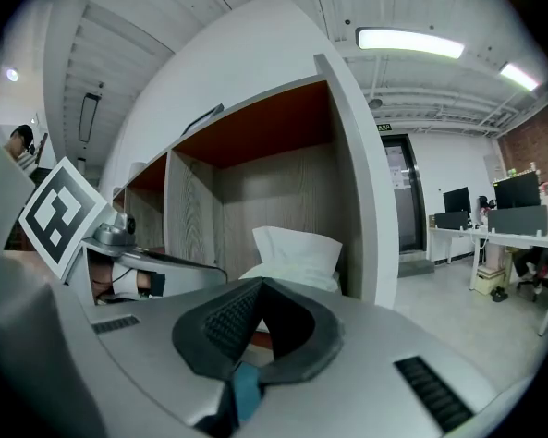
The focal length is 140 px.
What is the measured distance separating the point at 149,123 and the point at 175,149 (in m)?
0.799

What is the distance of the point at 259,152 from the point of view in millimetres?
239

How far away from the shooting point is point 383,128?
1715 mm

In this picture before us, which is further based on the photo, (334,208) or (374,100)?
(374,100)

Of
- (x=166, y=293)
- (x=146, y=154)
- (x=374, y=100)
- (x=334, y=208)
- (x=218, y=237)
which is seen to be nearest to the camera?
(x=166, y=293)

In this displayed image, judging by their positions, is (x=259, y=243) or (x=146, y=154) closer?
(x=259, y=243)

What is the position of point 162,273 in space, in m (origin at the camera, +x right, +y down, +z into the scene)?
(-0.088, 0.044, 0.089)

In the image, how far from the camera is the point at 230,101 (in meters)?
0.297

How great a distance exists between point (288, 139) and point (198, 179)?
0.180 m

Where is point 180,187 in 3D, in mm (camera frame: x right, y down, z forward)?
(-156, -52, 202)

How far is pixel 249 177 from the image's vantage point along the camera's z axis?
274mm

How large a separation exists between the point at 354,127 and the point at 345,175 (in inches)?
2.27

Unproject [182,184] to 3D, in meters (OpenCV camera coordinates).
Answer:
(-0.155, -0.058, 0.206)

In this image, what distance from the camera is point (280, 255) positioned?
0.579ft

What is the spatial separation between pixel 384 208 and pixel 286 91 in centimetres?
20.7

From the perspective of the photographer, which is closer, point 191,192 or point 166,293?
point 166,293

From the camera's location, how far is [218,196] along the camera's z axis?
290 mm

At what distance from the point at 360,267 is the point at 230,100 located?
1.487 ft

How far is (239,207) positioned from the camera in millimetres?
283

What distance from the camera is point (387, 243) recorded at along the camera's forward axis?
18.1 cm

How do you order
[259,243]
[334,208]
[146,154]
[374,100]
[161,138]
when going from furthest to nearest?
[374,100] → [146,154] → [161,138] → [334,208] → [259,243]

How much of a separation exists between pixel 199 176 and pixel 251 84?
0.947ft

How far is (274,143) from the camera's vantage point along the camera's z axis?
0.213 metres
